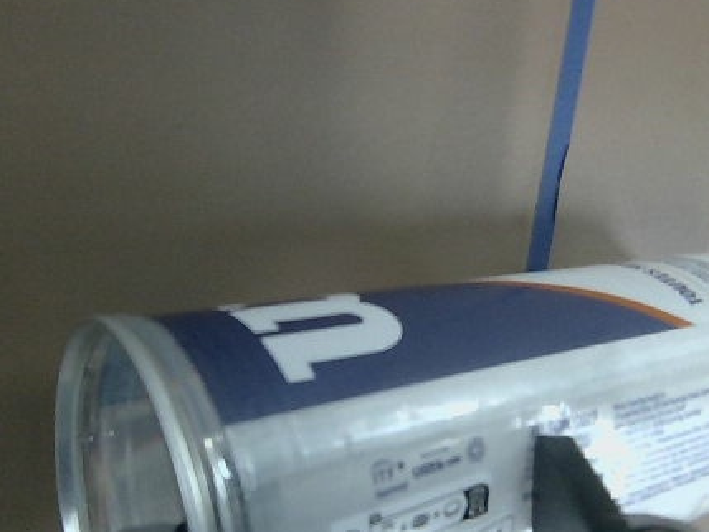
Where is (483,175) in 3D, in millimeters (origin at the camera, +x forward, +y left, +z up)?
(219, -36, 25)

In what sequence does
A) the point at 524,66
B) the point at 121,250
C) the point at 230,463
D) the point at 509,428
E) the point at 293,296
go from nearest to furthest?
1. the point at 230,463
2. the point at 509,428
3. the point at 121,250
4. the point at 293,296
5. the point at 524,66

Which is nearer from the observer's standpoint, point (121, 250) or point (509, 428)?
point (509, 428)

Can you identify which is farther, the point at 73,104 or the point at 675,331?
the point at 675,331

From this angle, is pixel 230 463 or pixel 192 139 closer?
pixel 230 463

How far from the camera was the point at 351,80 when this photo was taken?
0.187 meters

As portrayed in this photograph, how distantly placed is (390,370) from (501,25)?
11.8 centimetres

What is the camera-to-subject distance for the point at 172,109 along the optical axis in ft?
0.539

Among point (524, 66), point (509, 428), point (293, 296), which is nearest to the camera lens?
point (509, 428)

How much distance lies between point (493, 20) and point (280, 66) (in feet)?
0.216

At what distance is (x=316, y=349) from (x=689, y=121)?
194mm

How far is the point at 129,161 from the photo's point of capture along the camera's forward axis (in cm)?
16.1

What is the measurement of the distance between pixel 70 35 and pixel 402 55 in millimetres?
81

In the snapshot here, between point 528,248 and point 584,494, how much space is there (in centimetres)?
12.2

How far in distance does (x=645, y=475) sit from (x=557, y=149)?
106mm

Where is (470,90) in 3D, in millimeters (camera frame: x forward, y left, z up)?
(209, -31, 47)

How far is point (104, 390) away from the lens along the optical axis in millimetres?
154

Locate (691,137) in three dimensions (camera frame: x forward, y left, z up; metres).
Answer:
(0.269, -0.116, 0.044)

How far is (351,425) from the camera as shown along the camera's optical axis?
4.77 inches

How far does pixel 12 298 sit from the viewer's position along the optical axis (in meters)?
0.154

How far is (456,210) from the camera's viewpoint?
8.51 inches

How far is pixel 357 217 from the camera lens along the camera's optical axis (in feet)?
0.648

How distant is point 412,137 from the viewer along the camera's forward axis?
202mm
